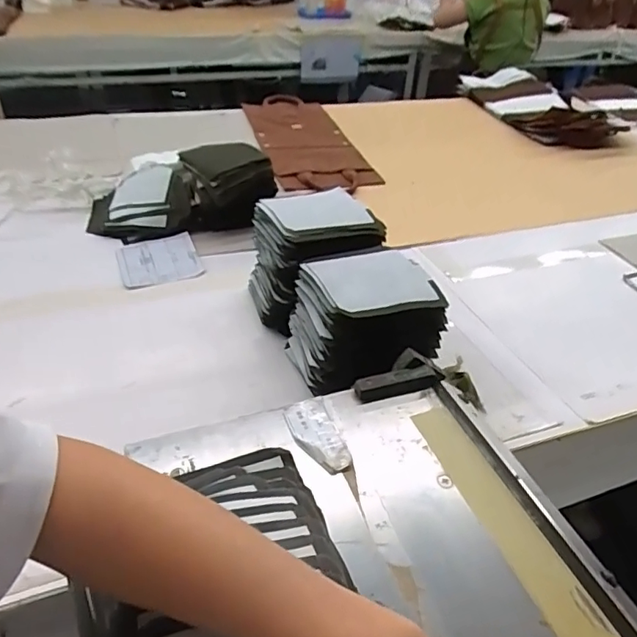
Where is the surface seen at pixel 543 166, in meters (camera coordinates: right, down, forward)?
(0.563, -0.379, 1.312)

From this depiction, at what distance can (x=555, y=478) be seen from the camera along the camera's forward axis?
66.3 cm

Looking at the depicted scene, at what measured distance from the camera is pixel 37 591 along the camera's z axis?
455mm

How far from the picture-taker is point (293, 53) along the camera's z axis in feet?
7.068

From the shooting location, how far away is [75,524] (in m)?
0.268

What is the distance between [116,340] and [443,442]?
0.508 m

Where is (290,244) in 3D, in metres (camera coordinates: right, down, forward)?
(-0.035, -0.094, 0.659)

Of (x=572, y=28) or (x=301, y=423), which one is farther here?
(x=572, y=28)

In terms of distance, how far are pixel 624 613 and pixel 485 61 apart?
7.121 feet

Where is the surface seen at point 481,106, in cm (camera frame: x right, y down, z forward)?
(46.7, -61.1, 150.8)

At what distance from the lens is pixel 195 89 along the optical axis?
226.5 cm

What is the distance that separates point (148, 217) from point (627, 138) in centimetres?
116.9

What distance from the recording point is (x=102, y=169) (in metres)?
1.068

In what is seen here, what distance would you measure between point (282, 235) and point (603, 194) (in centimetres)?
92.7

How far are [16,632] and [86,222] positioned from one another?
2.170 ft

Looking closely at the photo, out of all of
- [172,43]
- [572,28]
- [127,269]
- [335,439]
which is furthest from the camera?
[572,28]

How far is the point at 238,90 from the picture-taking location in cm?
203.5

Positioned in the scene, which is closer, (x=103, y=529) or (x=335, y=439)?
(x=103, y=529)

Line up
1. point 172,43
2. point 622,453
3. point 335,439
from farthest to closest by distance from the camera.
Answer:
1. point 172,43
2. point 622,453
3. point 335,439

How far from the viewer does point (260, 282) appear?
2.524 ft

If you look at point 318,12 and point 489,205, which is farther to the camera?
point 318,12

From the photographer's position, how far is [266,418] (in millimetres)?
463

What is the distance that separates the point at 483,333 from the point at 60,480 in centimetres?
67.7
